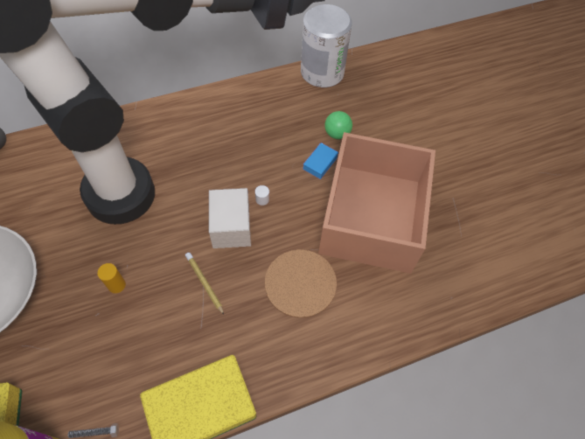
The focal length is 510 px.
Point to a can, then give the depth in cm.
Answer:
(324, 45), 76.4 cm

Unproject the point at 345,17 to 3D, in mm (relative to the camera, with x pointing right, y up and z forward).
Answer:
(81, 307, 770)

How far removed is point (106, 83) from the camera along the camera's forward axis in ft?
3.638

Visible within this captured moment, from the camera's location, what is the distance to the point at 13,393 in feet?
1.894

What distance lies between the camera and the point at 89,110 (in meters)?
0.532

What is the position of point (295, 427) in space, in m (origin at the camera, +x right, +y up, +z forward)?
(0.009, -0.538, 1.319)

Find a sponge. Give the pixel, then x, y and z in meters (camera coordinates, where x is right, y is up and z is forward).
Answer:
(199,403), at (-0.103, -0.205, 0.569)

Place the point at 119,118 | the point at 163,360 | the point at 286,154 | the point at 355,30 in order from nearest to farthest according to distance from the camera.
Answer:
1. the point at 119,118
2. the point at 163,360
3. the point at 286,154
4. the point at 355,30

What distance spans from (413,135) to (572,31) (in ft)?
1.356

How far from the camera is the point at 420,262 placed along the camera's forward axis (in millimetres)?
694

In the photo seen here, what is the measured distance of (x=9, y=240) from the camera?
66.0 cm

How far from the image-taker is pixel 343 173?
0.759 m

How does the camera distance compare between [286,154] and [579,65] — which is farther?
[579,65]

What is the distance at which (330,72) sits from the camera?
81.3 centimetres

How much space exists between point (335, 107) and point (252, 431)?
892 mm

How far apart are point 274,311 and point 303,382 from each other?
0.315ft

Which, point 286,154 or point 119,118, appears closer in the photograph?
point 119,118

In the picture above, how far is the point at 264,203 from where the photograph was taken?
729mm

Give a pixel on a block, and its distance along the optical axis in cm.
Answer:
[320, 161], 75.3 cm

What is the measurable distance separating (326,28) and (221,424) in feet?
1.841
